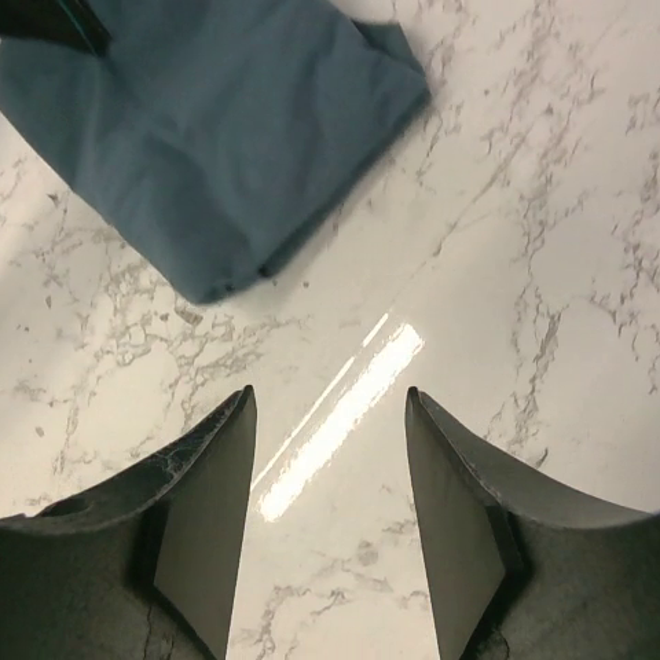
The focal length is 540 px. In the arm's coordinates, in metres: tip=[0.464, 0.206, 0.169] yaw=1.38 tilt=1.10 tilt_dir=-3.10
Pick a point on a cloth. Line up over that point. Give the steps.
Cloth: at (226, 120)
Where the gripper would land: (446, 417)
Gap right in the picture ≈ -0.120 m
Gap up in the picture ≈ 0.183 m
Picture right, in the arm's axes = (cos(yaw), sin(yaw)) = (cos(1.38), sin(1.38)) = (0.190, 0.982)
Picture up, in the arm's axes = (-sin(yaw), cos(yaw)) = (-0.982, 0.190)
Move = gap right * picture right + gap up * picture up = -0.120 * (0.190, 0.982) + 0.183 * (-0.982, 0.190) = (-0.203, -0.083) m
New position = tip + move = (0.464, 0.206) + (-0.203, -0.083) = (0.261, 0.123) m
Distance to move = sqrt((-0.203)^2 + (-0.083)^2) = 0.219 m
Already lined up (within 0.02 m)? 0.219 >= 0.02, so no
